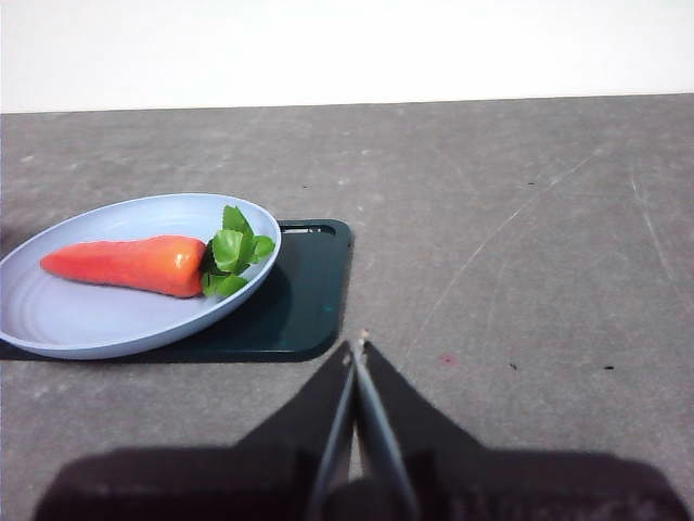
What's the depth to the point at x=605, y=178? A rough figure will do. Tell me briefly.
49 centimetres or so.
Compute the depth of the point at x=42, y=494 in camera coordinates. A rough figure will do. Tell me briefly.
24 centimetres or so.
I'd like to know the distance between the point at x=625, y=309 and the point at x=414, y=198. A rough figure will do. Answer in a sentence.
The distance is about 21 centimetres.
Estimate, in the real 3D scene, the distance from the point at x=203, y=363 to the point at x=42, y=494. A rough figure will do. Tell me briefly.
Estimated: 10 centimetres.
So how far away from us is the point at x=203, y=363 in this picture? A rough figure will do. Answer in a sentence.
Its depth is about 31 centimetres.
